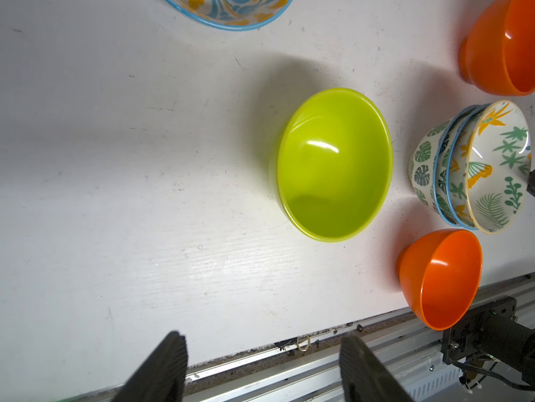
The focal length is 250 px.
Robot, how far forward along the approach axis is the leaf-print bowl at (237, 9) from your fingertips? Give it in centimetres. 16.6cm or so.
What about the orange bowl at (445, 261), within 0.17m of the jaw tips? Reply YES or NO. NO
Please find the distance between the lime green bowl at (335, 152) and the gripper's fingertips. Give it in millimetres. About 181mm from the lime green bowl at (335, 152).
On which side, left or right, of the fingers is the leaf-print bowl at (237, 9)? For the leaf-print bowl at (237, 9), it's left.
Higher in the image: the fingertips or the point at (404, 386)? The fingertips are higher in the image.
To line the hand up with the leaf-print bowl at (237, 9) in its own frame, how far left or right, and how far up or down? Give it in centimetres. It's 2.2cm left and 12.6cm up in the gripper's frame.
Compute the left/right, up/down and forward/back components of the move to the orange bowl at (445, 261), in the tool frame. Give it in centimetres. The hand-frame displacement from the fingertips to the orange bowl at (445, 261) is 23.1cm right, 11.7cm down and 18.9cm forward.
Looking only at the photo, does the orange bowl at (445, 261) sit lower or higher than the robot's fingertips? In the photo, the orange bowl at (445, 261) appears higher than the robot's fingertips.
